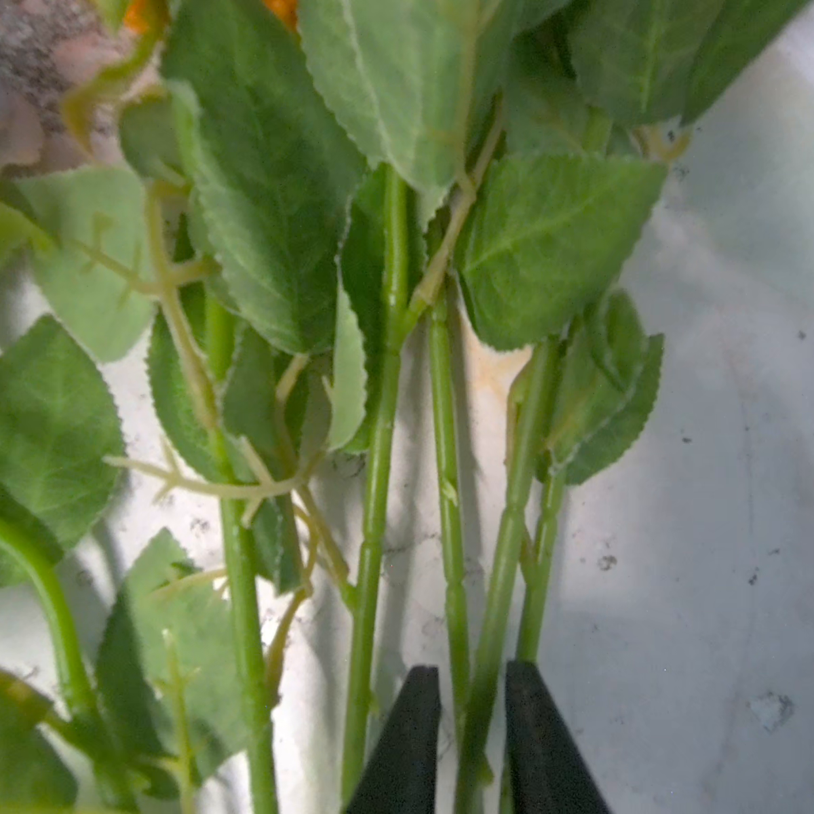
1. Does the thin green rose stem at x=397, y=196 lie on the left-hand or right-hand side of the gripper?
A) left
B) right
A
2. How far ahead of the fingertips, along the approach axis, is the thin green rose stem at x=397, y=196?
A) 1.6 centimetres
B) 3.3 centimetres
B
